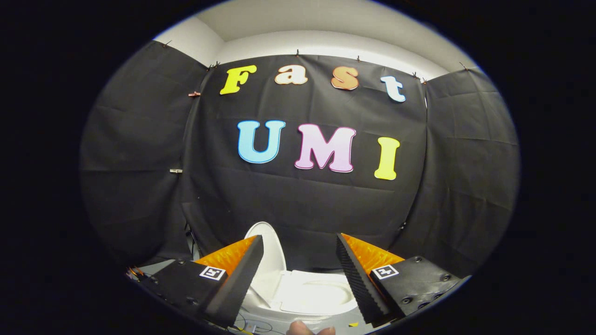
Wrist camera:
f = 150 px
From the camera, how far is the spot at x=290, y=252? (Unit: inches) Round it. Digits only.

41

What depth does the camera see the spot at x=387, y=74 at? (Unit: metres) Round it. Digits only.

0.80

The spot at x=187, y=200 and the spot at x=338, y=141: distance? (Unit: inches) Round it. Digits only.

53

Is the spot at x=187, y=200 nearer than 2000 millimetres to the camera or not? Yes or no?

Yes

